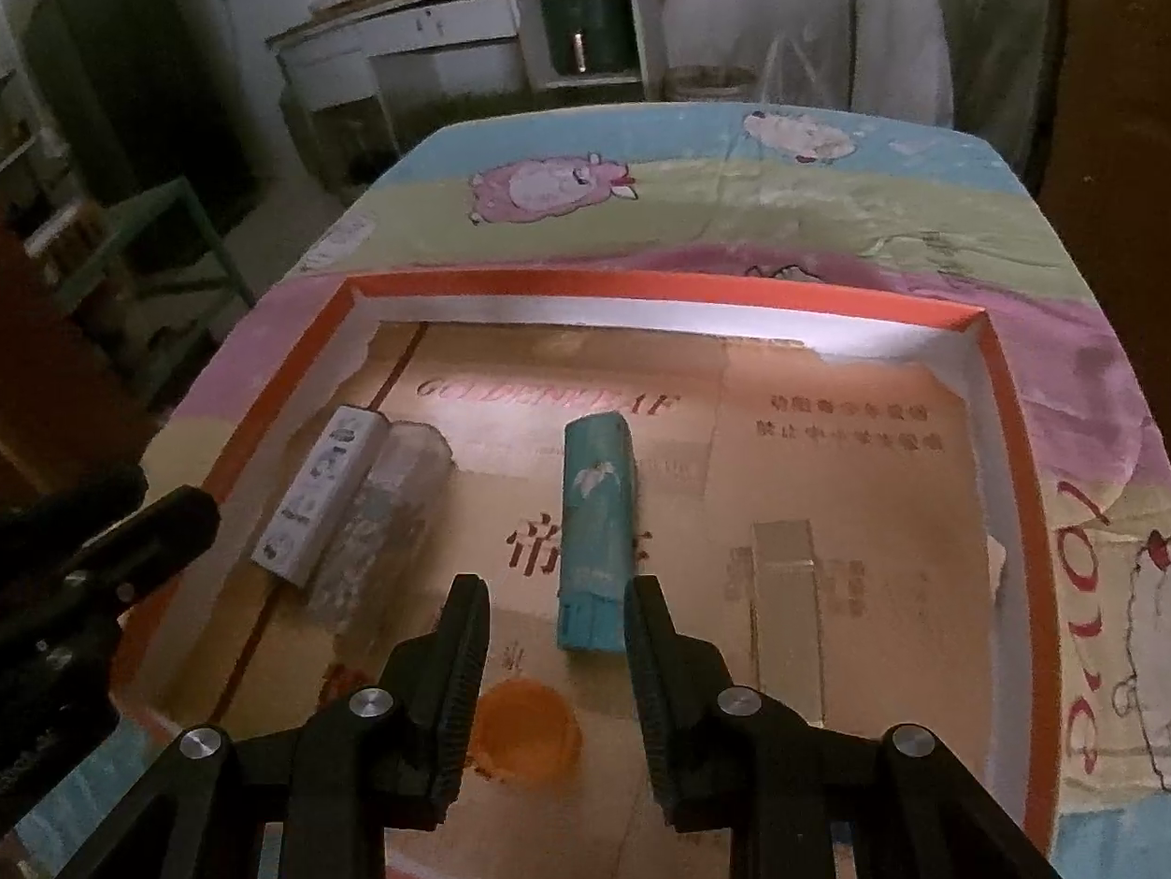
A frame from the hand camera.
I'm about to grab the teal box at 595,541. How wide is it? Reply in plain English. The width of the teal box at 595,541 is 2.3cm.
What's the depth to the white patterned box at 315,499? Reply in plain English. In camera coordinates, the white patterned box at 315,499 has a depth of 20.7cm.
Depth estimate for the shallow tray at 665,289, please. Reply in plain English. The shallow tray at 665,289 has a depth from the camera of 22.9cm.
